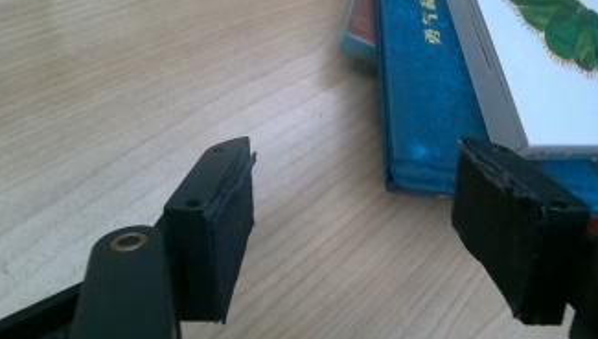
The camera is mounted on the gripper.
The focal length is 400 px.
[request] i need the depth for the blue book at pixel (422,80)
[reply] 15.1cm
[request] Which object, the point at (251,286) or the point at (324,0), has more distance to the camera?
[reply] the point at (324,0)
[request] From the camera's point of view, which is nearer: the point at (400,301) or the point at (26,314)?
[reply] the point at (26,314)
[request] What's the depth of the point at (17,284) in this frame?
[reply] 12.0cm
[request] I want to know how far the blue book at pixel (422,80) is from the point at (26,314).
[reply] 13.7cm
[request] What distance separates the point at (251,286) from the point at (324,0)?
[reply] 13.6cm
